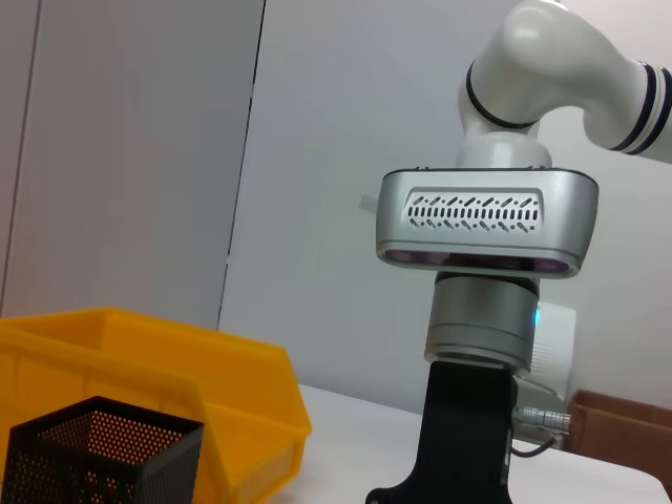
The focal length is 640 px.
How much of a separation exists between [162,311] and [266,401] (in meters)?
0.316

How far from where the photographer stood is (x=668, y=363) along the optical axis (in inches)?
106.84

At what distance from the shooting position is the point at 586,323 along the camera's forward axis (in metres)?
2.829

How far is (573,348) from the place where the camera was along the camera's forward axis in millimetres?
2747

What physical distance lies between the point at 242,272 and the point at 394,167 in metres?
0.271

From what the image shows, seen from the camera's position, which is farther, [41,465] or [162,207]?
[162,207]

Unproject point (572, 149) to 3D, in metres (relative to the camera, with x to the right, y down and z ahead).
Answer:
(1.032, -0.449, 2.730)

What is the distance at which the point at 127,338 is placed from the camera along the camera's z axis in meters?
0.580

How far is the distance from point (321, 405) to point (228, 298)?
0.232m

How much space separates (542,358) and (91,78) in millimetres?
2470

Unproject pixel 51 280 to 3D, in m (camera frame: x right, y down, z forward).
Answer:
(-0.264, 0.024, 0.616)

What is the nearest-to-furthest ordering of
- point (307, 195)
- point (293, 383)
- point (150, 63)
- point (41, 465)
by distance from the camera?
point (41, 465) → point (293, 383) → point (150, 63) → point (307, 195)

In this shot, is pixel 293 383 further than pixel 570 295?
No

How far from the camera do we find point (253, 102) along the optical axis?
0.940 m

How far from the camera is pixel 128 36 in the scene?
2.181 ft

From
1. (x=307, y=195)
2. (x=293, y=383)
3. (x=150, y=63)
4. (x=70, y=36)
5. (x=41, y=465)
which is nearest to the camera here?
(x=41, y=465)

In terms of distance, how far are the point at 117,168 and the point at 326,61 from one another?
1.212 feet

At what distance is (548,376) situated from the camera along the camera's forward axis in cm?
274.2

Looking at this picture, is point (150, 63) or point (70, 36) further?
point (150, 63)

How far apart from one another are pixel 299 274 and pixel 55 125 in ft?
1.388

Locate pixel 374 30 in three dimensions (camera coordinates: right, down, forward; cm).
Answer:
(6.3, -31.3, 89.6)

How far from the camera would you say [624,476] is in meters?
0.736

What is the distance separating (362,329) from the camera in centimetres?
90.4
